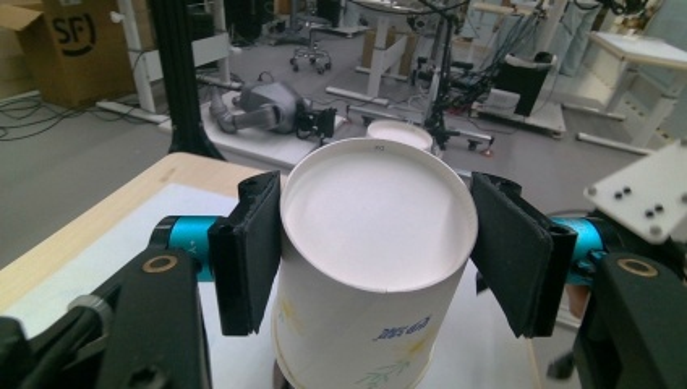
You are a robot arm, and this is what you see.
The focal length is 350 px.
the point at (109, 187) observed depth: 1.5m
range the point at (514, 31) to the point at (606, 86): 1.2m
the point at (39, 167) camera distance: 1.6m
